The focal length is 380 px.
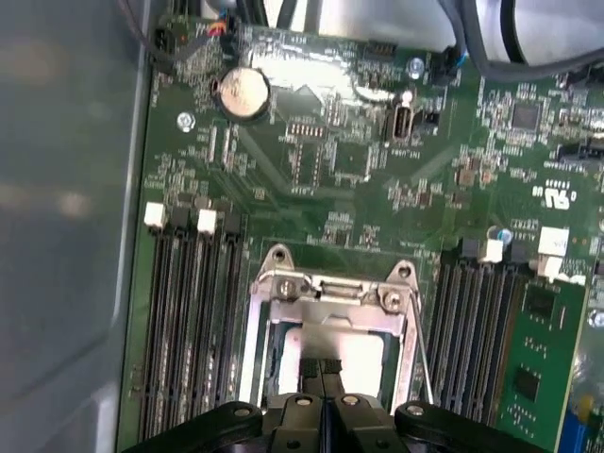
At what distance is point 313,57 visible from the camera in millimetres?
159

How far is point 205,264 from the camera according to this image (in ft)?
0.526

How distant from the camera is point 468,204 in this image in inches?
6.48

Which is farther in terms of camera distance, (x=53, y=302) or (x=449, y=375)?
(x=449, y=375)

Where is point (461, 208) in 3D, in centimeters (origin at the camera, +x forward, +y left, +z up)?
(16.5, -7.2, 1.0)

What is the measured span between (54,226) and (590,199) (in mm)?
211

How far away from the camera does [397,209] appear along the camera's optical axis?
0.538 ft

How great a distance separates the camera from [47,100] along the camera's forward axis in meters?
0.099

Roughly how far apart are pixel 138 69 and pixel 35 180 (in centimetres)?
7.2

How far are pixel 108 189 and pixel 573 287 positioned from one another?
0.177 m

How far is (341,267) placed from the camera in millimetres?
165

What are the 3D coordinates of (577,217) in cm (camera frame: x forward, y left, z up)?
(16.7, -12.5, 0.6)

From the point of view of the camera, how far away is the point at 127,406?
16.5 cm

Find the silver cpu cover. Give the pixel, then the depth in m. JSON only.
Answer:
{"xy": [327, 291], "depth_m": 0.159}

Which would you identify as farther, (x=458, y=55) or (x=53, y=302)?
(x=458, y=55)

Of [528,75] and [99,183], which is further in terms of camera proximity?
[528,75]

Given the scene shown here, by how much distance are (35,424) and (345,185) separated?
5.37 inches

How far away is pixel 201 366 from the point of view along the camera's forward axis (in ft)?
0.539
